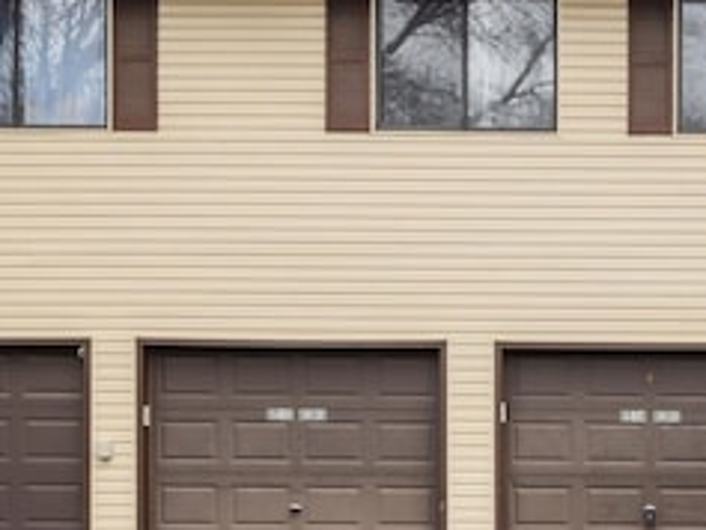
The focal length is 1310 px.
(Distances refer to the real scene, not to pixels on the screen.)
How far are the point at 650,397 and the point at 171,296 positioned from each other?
13.8ft

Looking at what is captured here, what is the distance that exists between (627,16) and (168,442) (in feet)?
17.7

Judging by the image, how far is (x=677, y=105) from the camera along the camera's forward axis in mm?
11000

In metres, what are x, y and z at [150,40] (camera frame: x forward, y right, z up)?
(11.71, -1.72, 1.95)

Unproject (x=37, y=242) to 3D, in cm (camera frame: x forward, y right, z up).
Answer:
(1186, -267, 20)

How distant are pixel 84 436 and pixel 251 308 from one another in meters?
1.81

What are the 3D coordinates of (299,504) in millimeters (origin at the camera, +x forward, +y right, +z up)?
(11519, -434, -2050)

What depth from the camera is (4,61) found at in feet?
39.4

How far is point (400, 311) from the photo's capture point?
11.3 meters

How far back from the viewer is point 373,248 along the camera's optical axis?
11.4 meters

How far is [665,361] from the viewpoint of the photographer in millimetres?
11035

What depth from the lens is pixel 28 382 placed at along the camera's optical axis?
39.3 feet

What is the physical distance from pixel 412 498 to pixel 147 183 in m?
3.54

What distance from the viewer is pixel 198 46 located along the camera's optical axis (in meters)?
11.6

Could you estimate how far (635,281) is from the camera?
36.1 ft

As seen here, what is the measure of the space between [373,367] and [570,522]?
7.03 feet

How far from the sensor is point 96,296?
38.6 feet

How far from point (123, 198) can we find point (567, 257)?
385 centimetres
